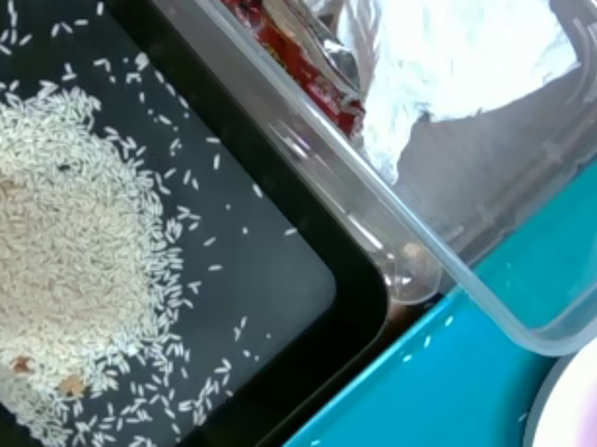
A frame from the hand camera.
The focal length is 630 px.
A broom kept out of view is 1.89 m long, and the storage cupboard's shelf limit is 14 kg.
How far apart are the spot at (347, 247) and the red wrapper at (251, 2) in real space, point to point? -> ~125 mm
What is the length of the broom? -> The broom is 1.89 m long.
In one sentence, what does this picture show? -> It shows a close view of a dark tray of pale grains beside a clear container with wrappers inside, above a bright blue surface.
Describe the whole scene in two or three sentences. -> A dark tray with a heap of pale, rice-like grains sits on the left, with loose grains scattered around the heap. Next to it is a clear plastic container holding a shiny red wrapper and a crumpled silvery-white sheet. A bright blue surface with a few stray grains is visible at the lower right.
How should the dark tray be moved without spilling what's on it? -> Keep it level and move slowly.
